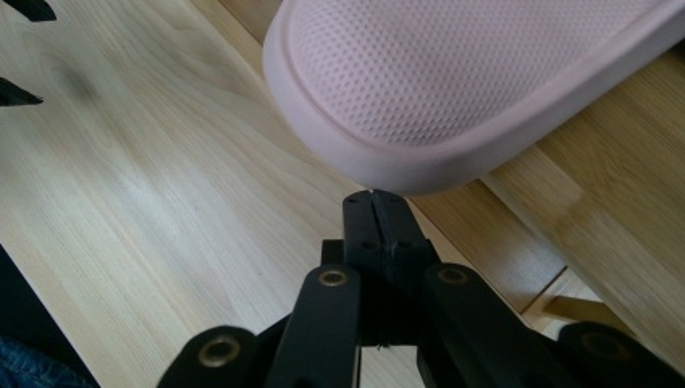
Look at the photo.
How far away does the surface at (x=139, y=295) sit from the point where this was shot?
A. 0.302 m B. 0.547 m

A. 0.302 m

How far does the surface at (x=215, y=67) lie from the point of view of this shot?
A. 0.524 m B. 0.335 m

B. 0.335 m

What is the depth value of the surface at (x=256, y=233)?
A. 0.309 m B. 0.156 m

A. 0.309 m

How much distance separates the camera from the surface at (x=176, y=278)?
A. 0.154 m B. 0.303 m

B. 0.303 m

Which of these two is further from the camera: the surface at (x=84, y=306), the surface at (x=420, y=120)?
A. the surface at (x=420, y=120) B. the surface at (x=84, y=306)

B. the surface at (x=84, y=306)

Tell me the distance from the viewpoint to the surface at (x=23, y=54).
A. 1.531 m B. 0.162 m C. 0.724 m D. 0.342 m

D. 0.342 m

